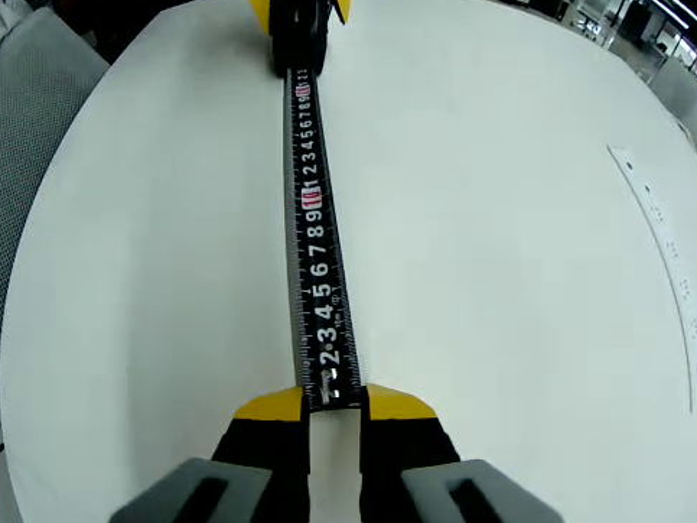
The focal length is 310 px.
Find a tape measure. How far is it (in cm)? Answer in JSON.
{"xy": [331, 380], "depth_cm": 11.4}
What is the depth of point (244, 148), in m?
0.191
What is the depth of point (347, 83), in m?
0.229
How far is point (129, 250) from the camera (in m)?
0.154
